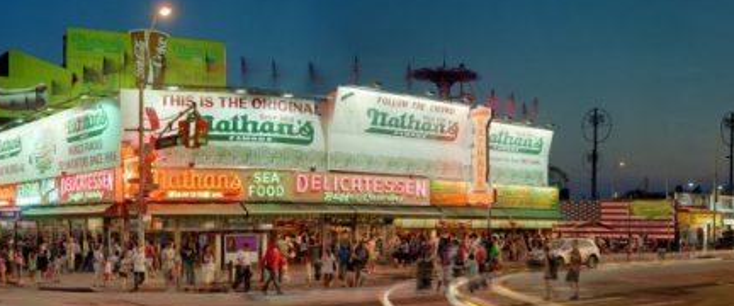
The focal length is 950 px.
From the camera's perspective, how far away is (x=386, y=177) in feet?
143

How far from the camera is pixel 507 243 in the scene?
52.0m

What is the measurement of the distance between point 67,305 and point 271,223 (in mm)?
17156

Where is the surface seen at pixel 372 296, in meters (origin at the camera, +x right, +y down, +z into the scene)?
(0.17, 4.19, 27.65)

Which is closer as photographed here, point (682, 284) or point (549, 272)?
point (549, 272)

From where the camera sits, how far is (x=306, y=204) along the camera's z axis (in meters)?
39.9

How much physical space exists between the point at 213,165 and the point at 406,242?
12027mm

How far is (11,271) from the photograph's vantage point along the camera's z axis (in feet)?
112

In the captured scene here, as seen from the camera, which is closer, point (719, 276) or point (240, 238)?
point (240, 238)

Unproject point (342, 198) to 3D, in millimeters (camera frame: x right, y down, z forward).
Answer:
(-1079, 1965, 41251)

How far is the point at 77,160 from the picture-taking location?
41.7 meters

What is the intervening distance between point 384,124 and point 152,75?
42.4 ft

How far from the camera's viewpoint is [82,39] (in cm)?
6980

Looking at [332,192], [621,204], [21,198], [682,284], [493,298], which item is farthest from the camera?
[621,204]

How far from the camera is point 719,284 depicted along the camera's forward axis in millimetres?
33456

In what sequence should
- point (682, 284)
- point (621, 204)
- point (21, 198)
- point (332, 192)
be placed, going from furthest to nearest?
point (621, 204), point (21, 198), point (332, 192), point (682, 284)

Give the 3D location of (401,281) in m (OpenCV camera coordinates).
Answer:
(1.26, 4.66, 34.43)

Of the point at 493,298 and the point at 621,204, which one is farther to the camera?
the point at 621,204

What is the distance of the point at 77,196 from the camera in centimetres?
4101

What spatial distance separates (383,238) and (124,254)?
16.5m

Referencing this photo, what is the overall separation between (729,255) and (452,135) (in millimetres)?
22505

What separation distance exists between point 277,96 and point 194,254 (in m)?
9.87

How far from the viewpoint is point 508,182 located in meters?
52.9
